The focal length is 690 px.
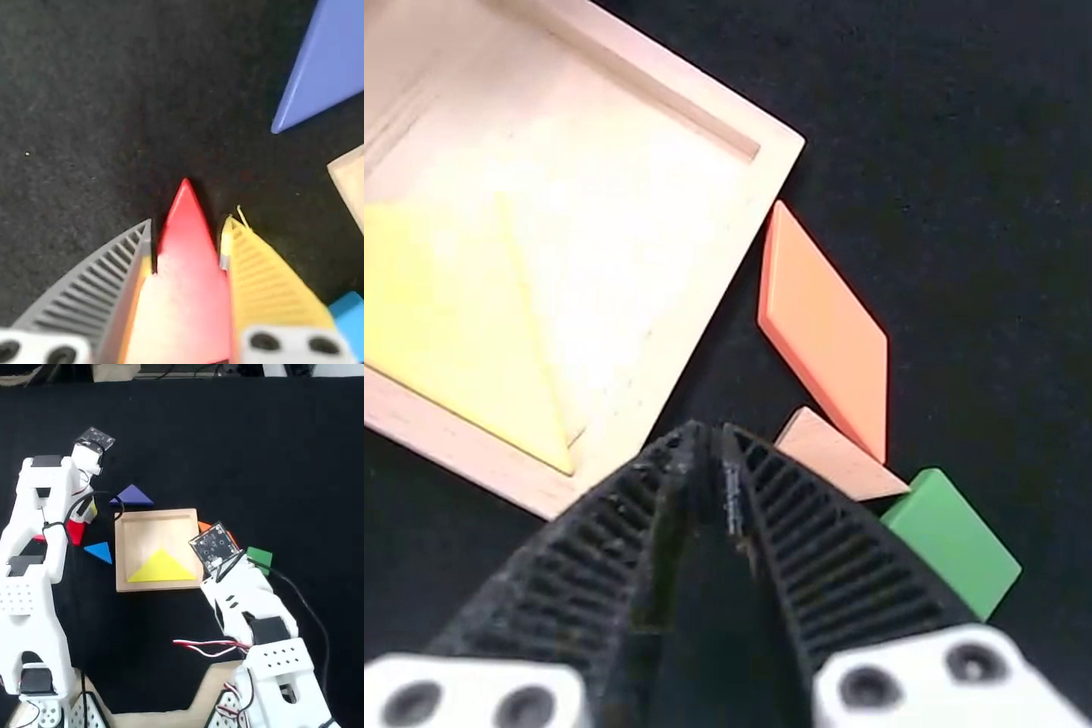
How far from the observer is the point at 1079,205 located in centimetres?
22.7

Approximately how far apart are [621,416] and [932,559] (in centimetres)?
8.2

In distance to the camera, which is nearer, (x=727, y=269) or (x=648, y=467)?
(x=648, y=467)

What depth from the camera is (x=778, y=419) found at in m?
0.18

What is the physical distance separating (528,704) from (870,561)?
0.05 metres

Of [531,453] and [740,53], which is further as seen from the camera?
[740,53]

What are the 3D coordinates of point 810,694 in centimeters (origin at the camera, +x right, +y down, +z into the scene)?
(0.9, 3.7, 7.7)

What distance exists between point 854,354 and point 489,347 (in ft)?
0.30

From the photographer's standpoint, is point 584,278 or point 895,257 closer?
point 584,278

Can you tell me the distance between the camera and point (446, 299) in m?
0.16

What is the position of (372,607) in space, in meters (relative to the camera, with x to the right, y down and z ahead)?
(-0.072, 0.049, 0.145)

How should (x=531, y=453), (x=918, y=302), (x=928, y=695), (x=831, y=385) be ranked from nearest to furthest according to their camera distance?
(x=928, y=695) < (x=531, y=453) < (x=831, y=385) < (x=918, y=302)

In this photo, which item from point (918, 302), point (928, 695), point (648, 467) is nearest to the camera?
point (928, 695)

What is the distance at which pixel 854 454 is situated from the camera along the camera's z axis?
17.0cm

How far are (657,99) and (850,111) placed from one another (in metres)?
0.06

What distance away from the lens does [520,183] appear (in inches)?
6.86

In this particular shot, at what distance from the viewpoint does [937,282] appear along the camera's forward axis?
203 mm

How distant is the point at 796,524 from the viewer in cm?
10.7

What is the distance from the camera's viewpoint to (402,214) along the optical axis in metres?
0.16

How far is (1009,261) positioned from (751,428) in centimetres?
10.3

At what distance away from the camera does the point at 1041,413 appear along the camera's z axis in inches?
7.89

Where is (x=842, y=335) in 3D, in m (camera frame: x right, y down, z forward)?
(0.031, -0.008, 0.183)
